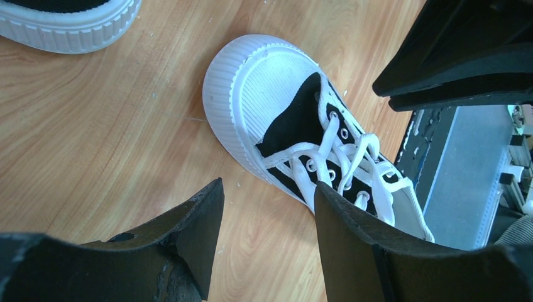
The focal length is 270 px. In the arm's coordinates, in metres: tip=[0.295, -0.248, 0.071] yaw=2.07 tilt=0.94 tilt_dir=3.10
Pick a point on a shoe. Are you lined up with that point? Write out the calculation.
Shoe: at (287, 129)
Where the gripper would land if it went straight down: (218, 167)
Gap right in the picture ≈ 0.031 m
Gap up in the picture ≈ 0.030 m
Picture right, in the arm's axes = (cos(yaw), sin(yaw)) = (cos(2.07), sin(2.07)) = (-0.479, 0.878)
Picture up, in the arm's axes = (-sin(yaw), cos(yaw)) = (-0.878, -0.479)
Move = gap right * picture right + gap up * picture up = 0.031 * (-0.479, 0.878) + 0.030 * (-0.878, -0.479) = (-0.041, 0.013) m
New position = tip + move = (0.295, -0.248) + (-0.041, 0.013) = (0.254, -0.235) m
Length of the move = sqrt((-0.041)^2 + 0.013^2) = 0.043 m
Lined up (within 0.02 m)? 0.043 >= 0.02, so no
